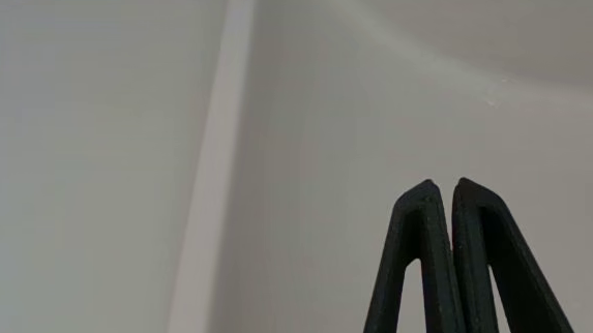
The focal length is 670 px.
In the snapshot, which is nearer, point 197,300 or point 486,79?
point 197,300

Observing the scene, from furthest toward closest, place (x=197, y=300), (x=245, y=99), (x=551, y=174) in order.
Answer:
1. (x=551, y=174)
2. (x=245, y=99)
3. (x=197, y=300)

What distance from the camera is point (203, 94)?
0.425 meters

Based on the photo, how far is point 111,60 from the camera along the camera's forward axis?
0.452 m

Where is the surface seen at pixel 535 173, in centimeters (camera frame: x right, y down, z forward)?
(15.9, 0.4, 43.1)

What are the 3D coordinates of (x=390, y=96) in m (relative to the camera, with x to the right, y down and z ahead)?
(0.064, -0.046, 0.449)

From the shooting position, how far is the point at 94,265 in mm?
368

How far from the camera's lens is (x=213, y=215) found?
0.896 feet

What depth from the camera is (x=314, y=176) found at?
37.1 centimetres

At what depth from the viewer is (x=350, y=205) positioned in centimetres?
39.1

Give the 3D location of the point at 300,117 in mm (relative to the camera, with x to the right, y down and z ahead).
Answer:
(4, -26, 373)

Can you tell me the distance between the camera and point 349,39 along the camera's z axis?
1.455 feet

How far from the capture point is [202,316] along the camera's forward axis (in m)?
0.246

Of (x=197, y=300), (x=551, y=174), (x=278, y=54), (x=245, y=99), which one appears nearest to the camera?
(x=197, y=300)

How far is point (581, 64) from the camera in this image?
45.5 cm

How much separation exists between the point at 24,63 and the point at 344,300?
261 millimetres

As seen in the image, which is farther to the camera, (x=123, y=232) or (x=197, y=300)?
(x=123, y=232)

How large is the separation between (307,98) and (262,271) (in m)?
0.131

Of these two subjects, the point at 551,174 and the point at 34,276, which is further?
the point at 551,174

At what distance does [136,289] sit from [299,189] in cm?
9.9

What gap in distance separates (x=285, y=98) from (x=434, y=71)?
0.146m

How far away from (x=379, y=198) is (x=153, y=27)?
0.188 m

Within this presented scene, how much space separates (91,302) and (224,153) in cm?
12.4
